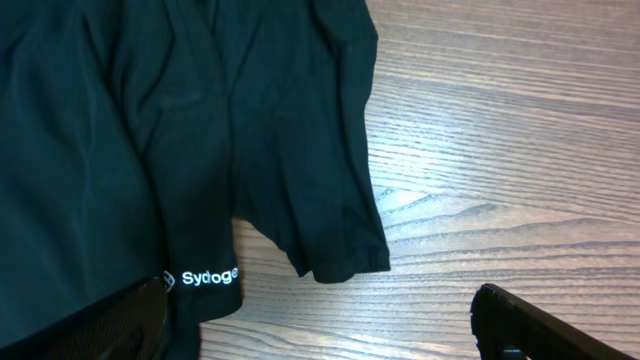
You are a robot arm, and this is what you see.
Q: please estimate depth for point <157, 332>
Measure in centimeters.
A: approx. 9.3cm
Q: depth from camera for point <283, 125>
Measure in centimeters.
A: approx. 23.8cm
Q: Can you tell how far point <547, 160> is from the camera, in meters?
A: approx. 0.261m
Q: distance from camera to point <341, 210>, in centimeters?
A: approx. 23.6cm
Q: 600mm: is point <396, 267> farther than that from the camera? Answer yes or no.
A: no
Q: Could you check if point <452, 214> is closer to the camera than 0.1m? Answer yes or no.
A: no
